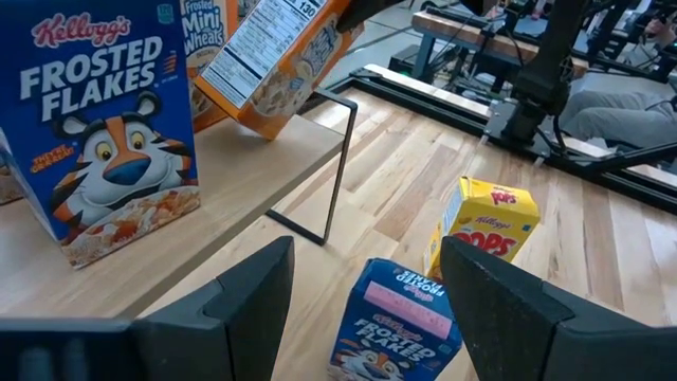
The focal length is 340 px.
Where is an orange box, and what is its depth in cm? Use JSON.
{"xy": [286, 47], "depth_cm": 22.4}
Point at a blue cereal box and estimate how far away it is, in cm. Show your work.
Pixel: (398, 340)
Endpoints: (343, 314), (458, 349)
Size in pixels = √((458 − 343)² + (349 − 314)²) = 120 px
Actual size ≈ 7.5 cm
Distance from the camera = focal length × actual size ÷ size in pixels = 340 × 7.5 ÷ 120 = 21.2 cm
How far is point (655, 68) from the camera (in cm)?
143.4
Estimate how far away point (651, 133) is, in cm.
171.5
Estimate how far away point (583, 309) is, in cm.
6.2
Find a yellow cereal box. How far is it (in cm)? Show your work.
Pixel: (490, 217)
Endpoints: (443, 216), (515, 252)
Size in pixels = √((515 − 443)² + (252 − 216)²) = 80 px
Actual size ≈ 7.7 cm
Distance from the camera = focal length × actual size ÷ size in pixels = 340 × 7.7 ÷ 80 = 32.7 cm
